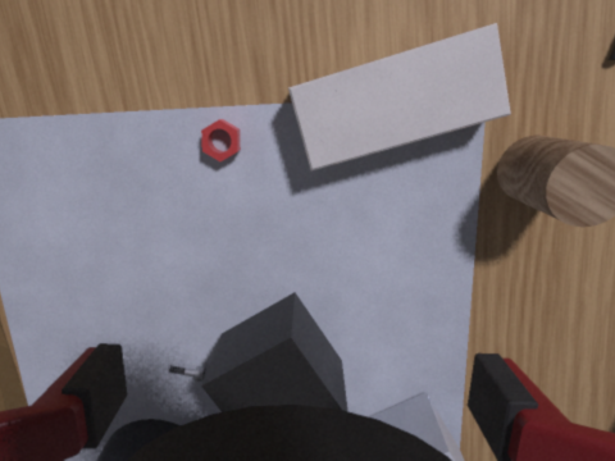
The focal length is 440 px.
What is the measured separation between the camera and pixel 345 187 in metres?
0.207

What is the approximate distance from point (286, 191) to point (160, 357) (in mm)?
115

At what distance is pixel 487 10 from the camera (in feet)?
0.616

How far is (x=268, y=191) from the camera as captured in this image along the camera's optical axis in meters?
0.208

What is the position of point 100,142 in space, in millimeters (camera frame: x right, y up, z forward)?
(-98, 42, 202)

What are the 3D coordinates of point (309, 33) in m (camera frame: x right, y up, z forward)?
(0.001, 0.085, 0.190)

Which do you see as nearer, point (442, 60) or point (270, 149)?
point (442, 60)

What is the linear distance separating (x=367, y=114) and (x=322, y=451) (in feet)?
0.477

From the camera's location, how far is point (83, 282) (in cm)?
22.2

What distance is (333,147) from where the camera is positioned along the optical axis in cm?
18.0

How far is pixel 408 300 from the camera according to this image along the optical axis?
22.3 cm

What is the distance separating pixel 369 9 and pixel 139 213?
0.140 m

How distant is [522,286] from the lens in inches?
8.76

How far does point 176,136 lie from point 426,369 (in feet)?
0.565

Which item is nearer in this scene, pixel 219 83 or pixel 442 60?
pixel 442 60

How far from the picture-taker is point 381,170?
8.07 inches

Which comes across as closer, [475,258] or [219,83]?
[219,83]
